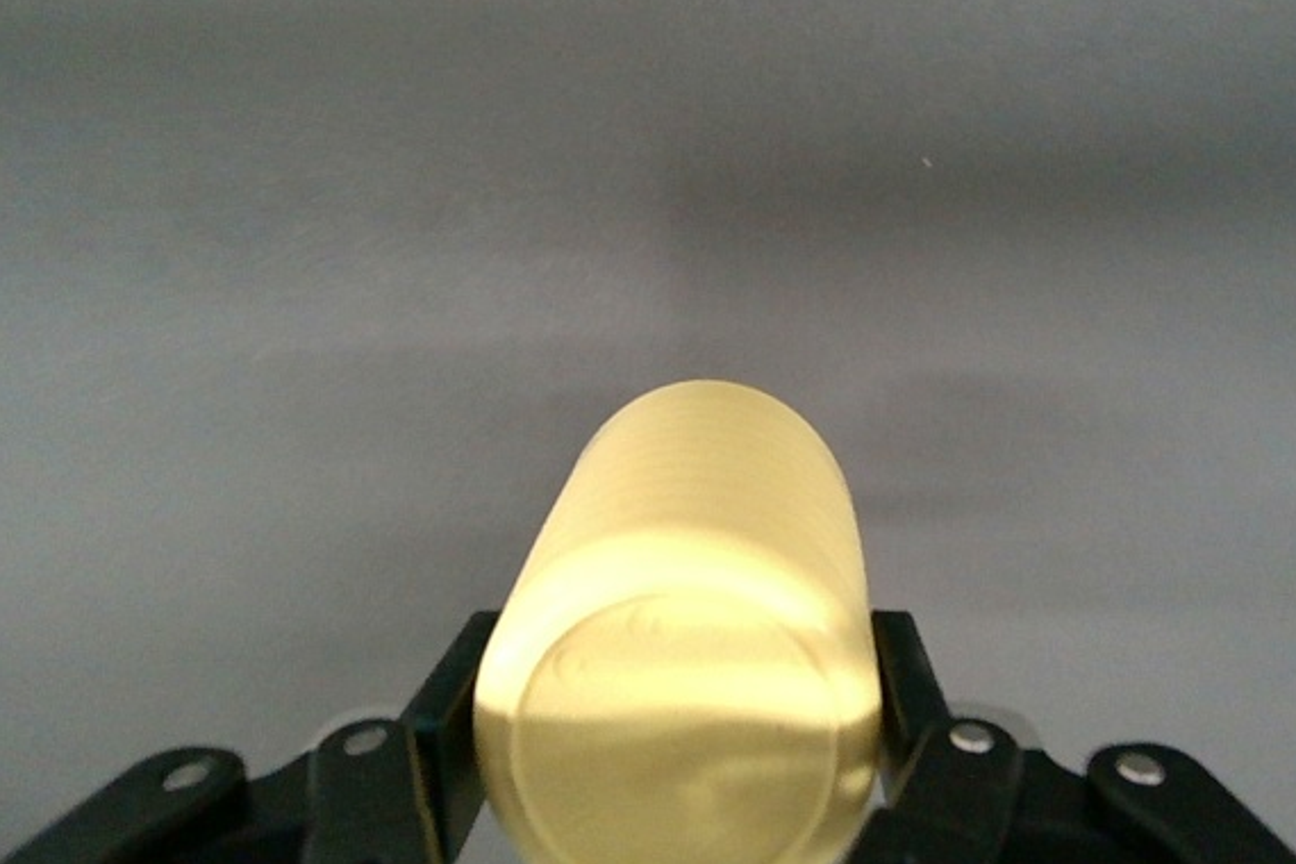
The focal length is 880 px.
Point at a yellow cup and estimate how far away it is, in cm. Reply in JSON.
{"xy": [676, 703], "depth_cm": 12.7}
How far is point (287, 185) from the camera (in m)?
0.307
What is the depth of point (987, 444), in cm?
30.0
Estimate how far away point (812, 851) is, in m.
0.129
